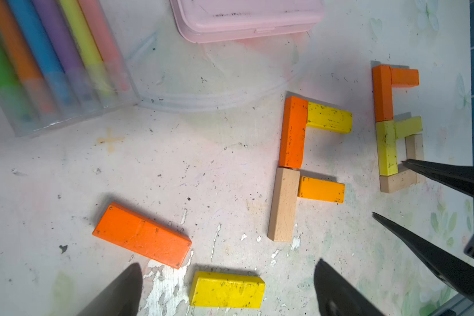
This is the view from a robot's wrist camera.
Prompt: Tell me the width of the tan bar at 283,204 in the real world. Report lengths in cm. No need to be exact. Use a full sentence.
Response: Edge to edge, the tan bar at 283,204 spans 3 cm.

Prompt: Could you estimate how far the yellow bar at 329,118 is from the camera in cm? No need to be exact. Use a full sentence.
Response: From where the picture was taken, the yellow bar at 329,118 is about 28 cm away.

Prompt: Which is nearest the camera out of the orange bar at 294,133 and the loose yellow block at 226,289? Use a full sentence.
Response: Of the two, the orange bar at 294,133 and the loose yellow block at 226,289, the one nearest the camera is the loose yellow block.

